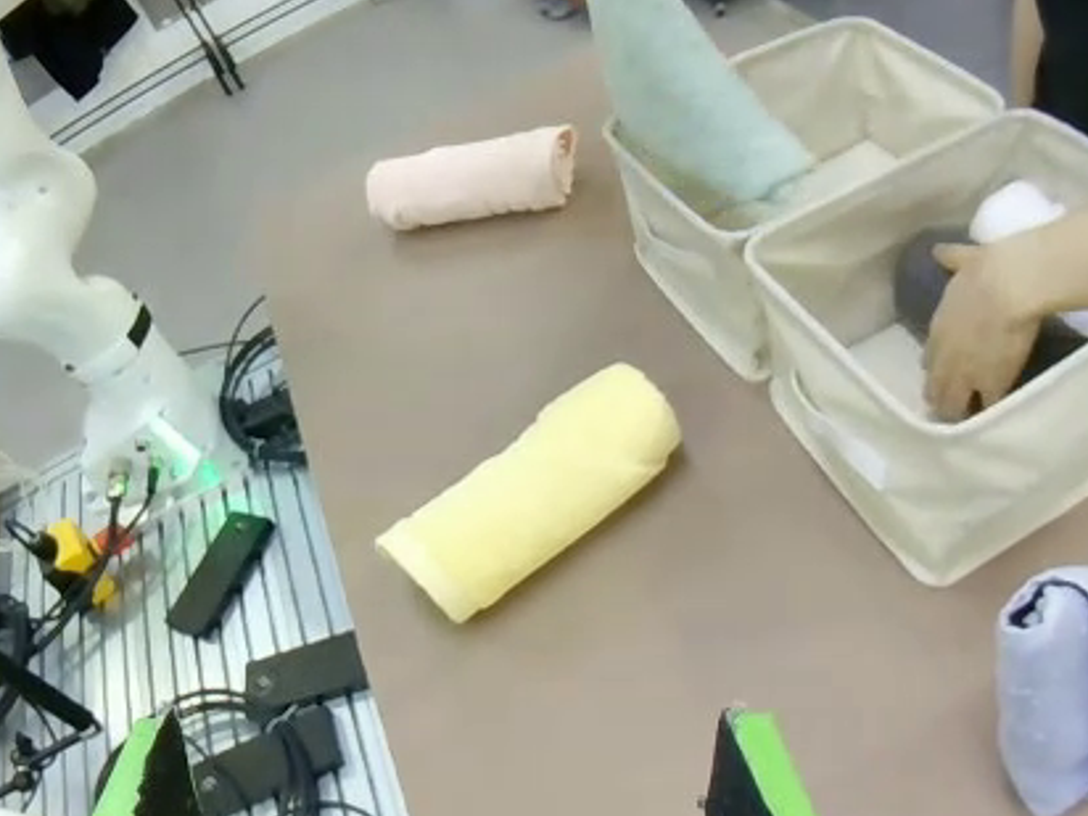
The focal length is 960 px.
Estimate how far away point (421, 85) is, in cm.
322.4
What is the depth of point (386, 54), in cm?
355.4
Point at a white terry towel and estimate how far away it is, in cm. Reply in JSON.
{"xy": [510, 175], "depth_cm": 92.8}
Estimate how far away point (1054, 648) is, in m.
0.339
